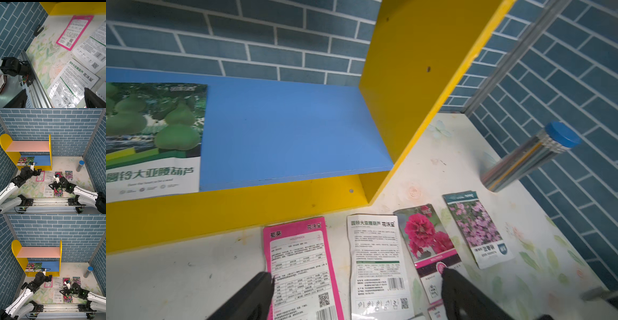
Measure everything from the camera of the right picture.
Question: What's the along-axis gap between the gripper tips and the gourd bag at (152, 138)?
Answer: 13.9 centimetres

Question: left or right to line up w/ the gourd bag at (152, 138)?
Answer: Left

